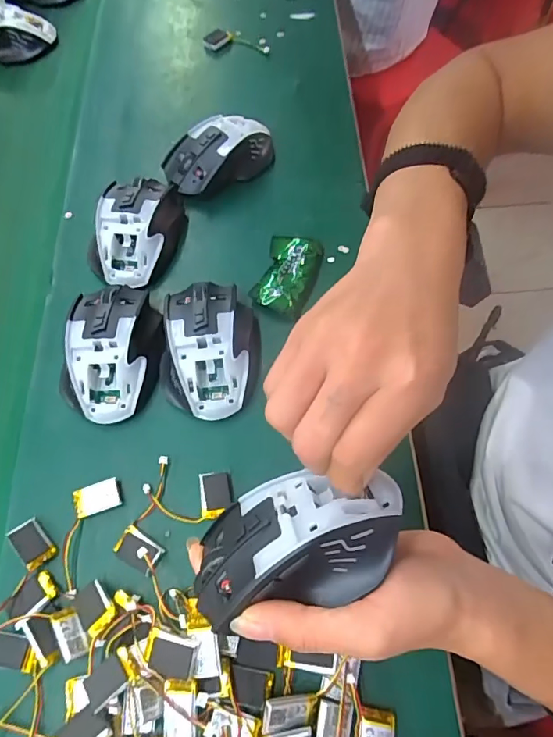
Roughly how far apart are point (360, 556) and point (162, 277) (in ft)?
0.99

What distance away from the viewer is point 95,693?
0.28 metres

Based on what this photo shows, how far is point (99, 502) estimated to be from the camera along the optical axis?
33.7 cm

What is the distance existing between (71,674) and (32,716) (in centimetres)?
2.8

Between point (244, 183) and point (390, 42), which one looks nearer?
point (244, 183)

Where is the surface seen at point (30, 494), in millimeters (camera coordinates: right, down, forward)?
(-179, 92, 343)

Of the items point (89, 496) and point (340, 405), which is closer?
point (340, 405)

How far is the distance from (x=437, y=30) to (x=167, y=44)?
80.4cm

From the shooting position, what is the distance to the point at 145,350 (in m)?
0.37

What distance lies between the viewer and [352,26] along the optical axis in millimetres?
869

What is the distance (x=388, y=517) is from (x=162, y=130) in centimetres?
46.6

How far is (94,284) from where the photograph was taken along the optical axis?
1.369 ft

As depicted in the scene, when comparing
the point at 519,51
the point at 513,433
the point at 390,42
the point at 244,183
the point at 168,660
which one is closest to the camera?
the point at 168,660

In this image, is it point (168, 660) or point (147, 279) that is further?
point (147, 279)

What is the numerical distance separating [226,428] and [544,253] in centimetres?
129.3

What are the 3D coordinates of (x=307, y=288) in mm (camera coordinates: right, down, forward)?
(27, -70, 410)

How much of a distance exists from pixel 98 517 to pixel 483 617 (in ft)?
0.83

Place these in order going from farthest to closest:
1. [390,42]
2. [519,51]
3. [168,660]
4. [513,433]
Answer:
[390,42] → [513,433] → [519,51] → [168,660]

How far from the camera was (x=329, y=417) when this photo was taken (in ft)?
0.66

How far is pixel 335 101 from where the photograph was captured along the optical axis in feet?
1.79

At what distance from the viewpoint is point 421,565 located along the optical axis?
228 mm

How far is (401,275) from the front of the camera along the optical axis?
22.1 centimetres

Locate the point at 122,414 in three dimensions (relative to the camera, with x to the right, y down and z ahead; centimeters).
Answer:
(-11.9, 3.6, 36.3)
